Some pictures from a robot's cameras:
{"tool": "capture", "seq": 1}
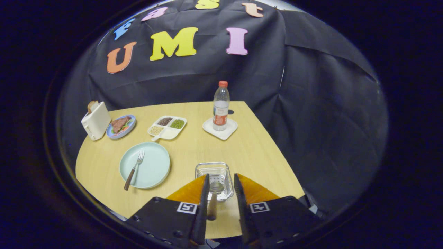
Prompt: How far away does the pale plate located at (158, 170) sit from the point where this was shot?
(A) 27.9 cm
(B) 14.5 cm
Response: (A)

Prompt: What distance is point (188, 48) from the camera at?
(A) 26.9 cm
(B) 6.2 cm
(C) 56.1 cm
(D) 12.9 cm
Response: (C)

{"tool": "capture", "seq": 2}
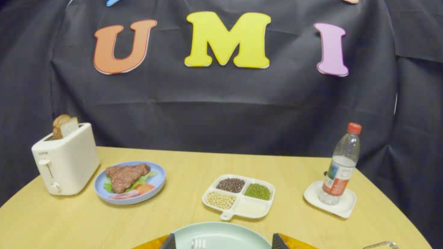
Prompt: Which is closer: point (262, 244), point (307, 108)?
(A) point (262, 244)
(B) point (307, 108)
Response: (A)

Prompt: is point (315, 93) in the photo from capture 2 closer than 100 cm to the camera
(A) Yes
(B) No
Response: (A)

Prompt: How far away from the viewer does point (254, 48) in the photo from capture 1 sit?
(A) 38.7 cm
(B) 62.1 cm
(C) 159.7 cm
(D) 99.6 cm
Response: (B)

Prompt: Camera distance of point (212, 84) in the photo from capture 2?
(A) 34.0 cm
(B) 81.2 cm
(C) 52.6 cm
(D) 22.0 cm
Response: (B)

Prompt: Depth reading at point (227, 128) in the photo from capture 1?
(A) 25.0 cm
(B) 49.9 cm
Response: (B)

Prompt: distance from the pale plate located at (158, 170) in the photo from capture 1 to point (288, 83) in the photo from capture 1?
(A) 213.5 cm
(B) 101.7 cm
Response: (B)

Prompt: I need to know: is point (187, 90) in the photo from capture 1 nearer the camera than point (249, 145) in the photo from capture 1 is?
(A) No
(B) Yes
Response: (A)

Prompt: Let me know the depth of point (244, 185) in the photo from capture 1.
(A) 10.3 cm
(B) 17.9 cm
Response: (A)

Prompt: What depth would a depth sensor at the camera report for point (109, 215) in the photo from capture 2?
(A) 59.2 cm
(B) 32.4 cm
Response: (B)

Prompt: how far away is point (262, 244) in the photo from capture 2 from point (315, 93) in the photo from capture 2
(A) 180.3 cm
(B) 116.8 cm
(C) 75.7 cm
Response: (C)

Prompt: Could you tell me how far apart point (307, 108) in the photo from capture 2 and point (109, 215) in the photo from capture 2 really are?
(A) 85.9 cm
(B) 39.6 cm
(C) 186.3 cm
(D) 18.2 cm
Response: (A)

